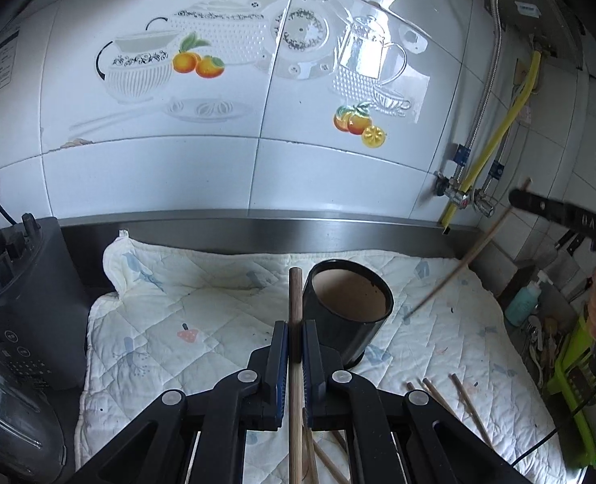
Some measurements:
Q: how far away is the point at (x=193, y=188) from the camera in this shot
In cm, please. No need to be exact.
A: 32 cm
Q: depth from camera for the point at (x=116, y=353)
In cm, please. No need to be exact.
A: 23 cm
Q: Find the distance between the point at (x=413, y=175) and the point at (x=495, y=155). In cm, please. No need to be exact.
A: 26 cm
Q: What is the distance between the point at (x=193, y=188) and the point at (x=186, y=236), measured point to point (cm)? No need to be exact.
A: 7 cm
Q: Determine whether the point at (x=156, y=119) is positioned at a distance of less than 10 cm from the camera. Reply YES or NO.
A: NO
